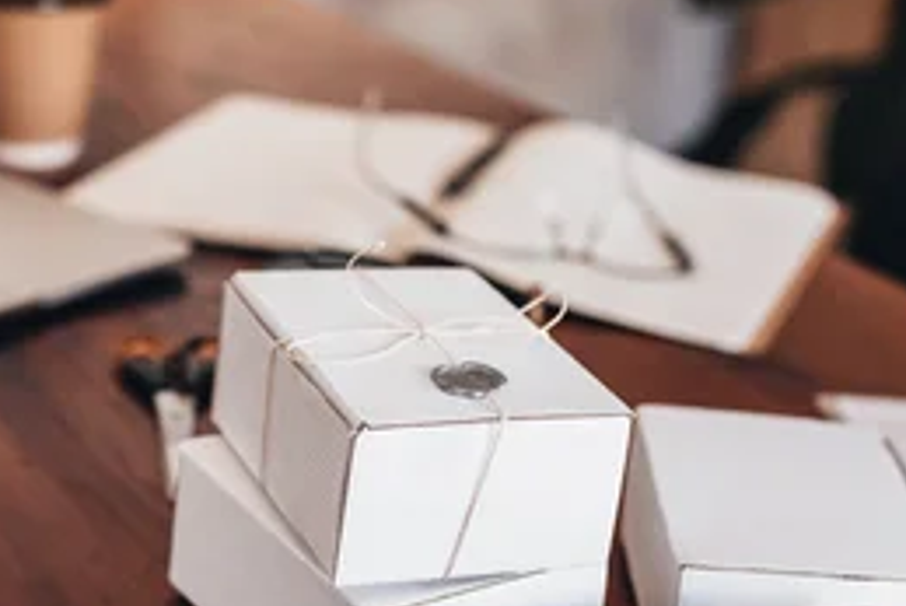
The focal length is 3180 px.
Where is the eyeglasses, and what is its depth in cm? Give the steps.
Pixel: (550, 211)
Opposite edges: (355, 162), (690, 253)
Size in pixels = sqrt((690 - 355)^2 + (253 - 162)^2) = 347 px
Real size: about 12.5 cm
Distance from the camera = focal length * real size / size in pixels = 3180 * 12.5 / 347 = 114.6 cm
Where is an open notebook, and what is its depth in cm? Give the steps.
Pixel: (487, 208)
Opposite edges: (75, 187), (816, 257)
Size in pixels = sqrt((816 - 75)^2 + (257 - 187)^2) = 744 px
Real size: about 27.5 cm
Distance from the camera = focal length * real size / size in pixels = 3180 * 27.5 / 744 = 117.5 cm
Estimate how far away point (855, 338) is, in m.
1.100
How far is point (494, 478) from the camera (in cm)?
80.3
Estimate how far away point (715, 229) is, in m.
1.168
